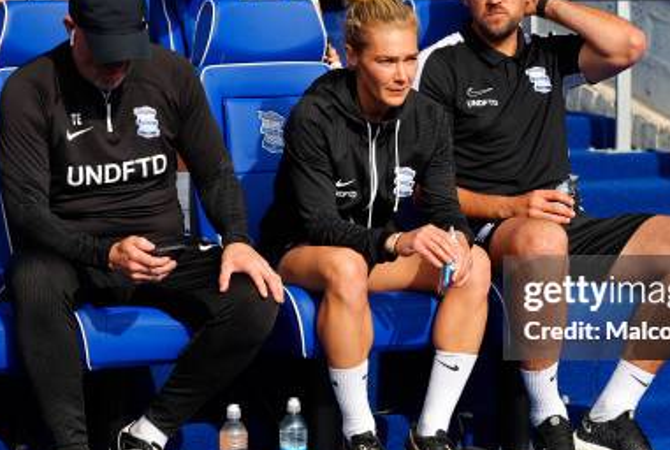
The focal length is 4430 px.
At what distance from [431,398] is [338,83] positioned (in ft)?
2.73

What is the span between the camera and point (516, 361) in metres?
10.6

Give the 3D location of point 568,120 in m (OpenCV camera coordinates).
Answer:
(0.76, -0.34, 14.36)

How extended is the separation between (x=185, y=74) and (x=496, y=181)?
42.8 inches

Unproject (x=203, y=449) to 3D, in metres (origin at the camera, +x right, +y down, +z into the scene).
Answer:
(-0.32, 0.54, 10.73)

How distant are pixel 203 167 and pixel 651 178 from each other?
3.81 m

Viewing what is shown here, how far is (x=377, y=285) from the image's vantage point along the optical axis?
10.4 metres

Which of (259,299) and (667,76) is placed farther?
(667,76)

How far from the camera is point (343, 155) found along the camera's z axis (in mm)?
10453

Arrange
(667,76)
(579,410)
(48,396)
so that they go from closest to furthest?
(48,396) < (579,410) < (667,76)

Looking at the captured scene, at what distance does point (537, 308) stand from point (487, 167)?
2.62 ft

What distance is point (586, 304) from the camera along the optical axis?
1087 centimetres

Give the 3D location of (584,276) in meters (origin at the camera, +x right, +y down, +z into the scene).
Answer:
(0.61, 0.13, 10.85)

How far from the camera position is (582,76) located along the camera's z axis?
37.9 feet

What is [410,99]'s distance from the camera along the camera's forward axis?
1064 centimetres

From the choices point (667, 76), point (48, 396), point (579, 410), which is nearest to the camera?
point (48, 396)

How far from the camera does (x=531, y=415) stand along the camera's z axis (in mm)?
10475

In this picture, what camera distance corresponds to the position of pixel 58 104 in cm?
1001

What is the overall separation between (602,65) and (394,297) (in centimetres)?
137

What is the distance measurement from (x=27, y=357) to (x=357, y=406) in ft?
2.89

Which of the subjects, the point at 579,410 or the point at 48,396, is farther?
the point at 579,410

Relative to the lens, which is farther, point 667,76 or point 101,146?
point 667,76

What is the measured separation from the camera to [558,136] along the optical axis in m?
11.3
